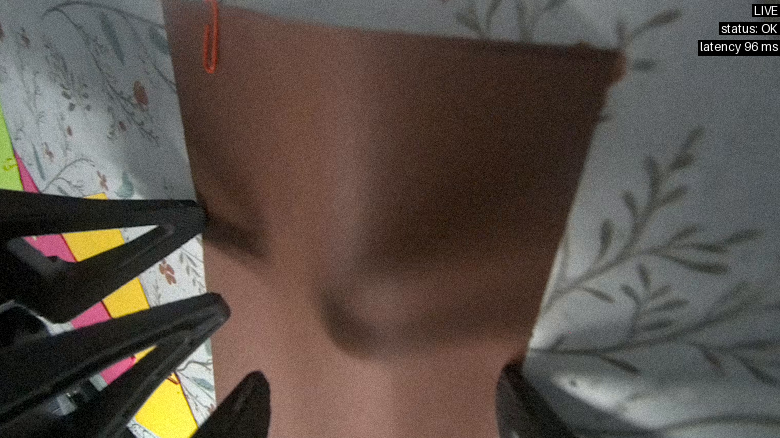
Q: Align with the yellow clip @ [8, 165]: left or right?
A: left
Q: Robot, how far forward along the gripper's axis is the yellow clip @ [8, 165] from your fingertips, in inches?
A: roughly 8.7 inches
